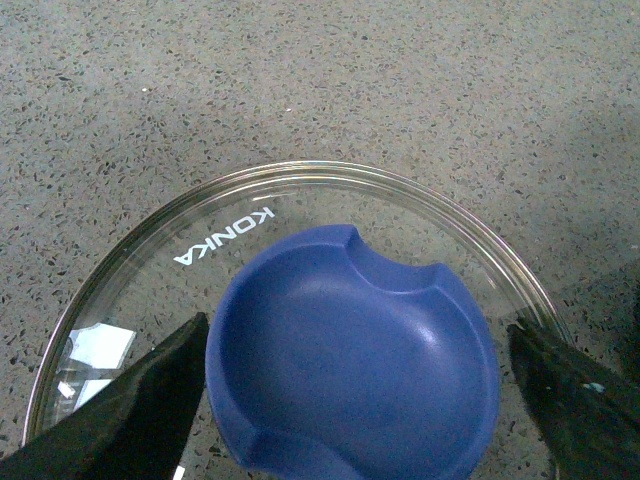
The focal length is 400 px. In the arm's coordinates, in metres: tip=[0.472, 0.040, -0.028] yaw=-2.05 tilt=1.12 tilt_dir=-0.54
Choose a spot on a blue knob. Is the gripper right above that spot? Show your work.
Blue knob: at (351, 351)
Spot straight below the gripper: (354, 329)
Gap right in the picture: about -0.004 m
Gap up in the picture: about -0.010 m
Picture right, in the arm's axes = (cos(yaw), sin(yaw)) = (cos(-2.05), sin(-2.05)) = (-0.461, -0.887)
Picture up, in the arm's axes = (-sin(yaw), cos(yaw)) = (0.887, -0.461)
Move = gap right * picture right + gap up * picture up = -0.004 * (-0.461, -0.887) + (-0.010) * (0.887, -0.461) = (-0.007, 0.008) m
Goal = tip + move = (0.472, 0.040) + (-0.007, 0.008) = (0.465, 0.048) m
Length of the move = sqrt((-0.007)^2 + 0.008^2) = 0.011 m
Lined up (within 0.02 m)? 0.011 < 0.02, so yes
